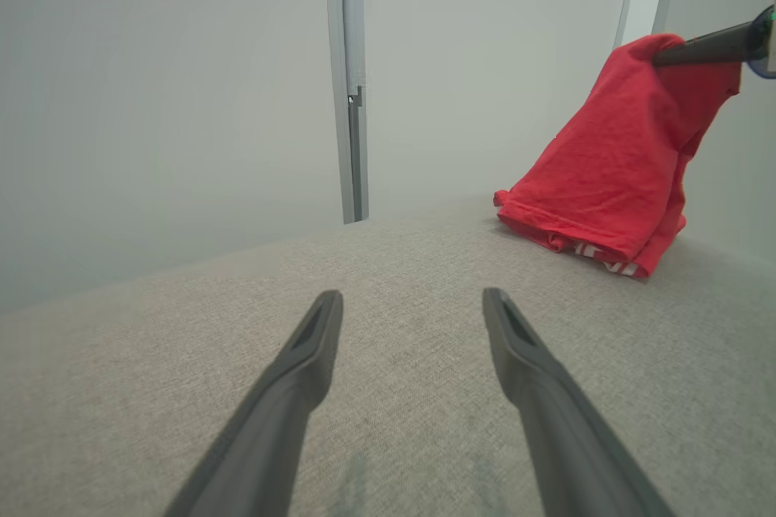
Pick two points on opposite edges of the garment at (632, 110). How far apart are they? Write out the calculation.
Real size ~ 19.2 cm
Edges: (572, 251), (666, 33)
Size in the image = sqrt((666 - 572)**2 + (251 - 33)**2) = 237 px
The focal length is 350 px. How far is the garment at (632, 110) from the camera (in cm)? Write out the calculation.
Depth = focal length * real size / size in the image = 350 * 19.2 / 237 = 28.4 cm
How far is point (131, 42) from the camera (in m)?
0.420
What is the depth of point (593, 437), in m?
0.061
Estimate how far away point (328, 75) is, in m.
0.602
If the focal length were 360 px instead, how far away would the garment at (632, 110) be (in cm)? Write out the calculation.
Depth = focal length * real size / size in the image = 360 * 19.2 / 237 = 29.2 cm
